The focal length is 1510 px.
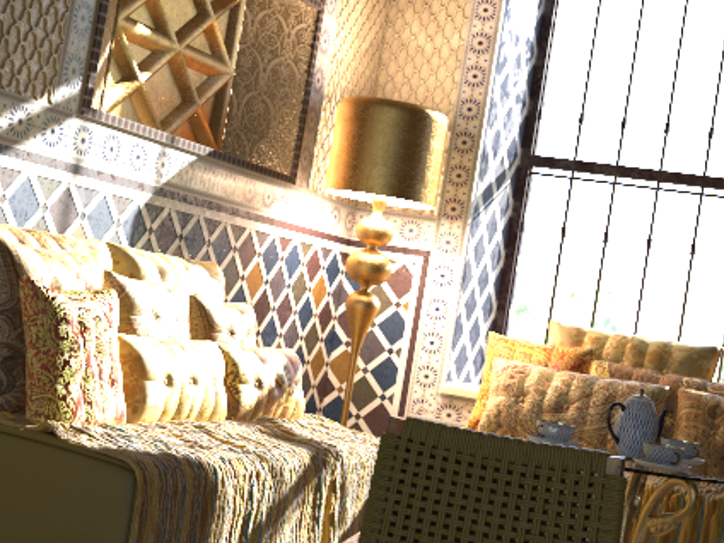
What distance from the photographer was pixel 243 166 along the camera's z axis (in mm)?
9186

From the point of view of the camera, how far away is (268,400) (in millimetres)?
8151

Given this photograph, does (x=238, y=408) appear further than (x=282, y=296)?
No

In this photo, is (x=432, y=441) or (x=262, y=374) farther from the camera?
(x=262, y=374)

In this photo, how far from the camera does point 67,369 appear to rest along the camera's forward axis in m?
6.48

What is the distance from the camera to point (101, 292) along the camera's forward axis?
6.93 metres

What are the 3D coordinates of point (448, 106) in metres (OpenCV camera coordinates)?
(0.61, -1.16, 10.65)

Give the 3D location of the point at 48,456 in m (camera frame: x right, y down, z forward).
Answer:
(-1.25, 0.74, 6.21)

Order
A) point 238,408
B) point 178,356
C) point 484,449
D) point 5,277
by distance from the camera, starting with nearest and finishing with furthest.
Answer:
point 484,449, point 5,277, point 178,356, point 238,408

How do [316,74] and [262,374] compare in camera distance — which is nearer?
[262,374]

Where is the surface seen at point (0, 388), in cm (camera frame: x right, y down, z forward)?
(-151, 49, 654)

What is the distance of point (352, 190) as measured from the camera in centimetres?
963

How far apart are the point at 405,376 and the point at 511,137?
6.50ft

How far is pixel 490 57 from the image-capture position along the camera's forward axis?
34.6ft

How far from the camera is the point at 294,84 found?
32.1 feet

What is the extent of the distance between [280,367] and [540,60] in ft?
13.7

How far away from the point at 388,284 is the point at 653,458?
14.9 ft

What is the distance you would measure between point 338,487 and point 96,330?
5.61 ft

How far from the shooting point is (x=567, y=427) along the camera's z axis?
22.3 ft

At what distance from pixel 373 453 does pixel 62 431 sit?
235 cm

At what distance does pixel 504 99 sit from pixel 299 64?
5.84 feet

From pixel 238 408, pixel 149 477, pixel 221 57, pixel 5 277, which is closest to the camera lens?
pixel 149 477

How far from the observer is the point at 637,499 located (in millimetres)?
6993
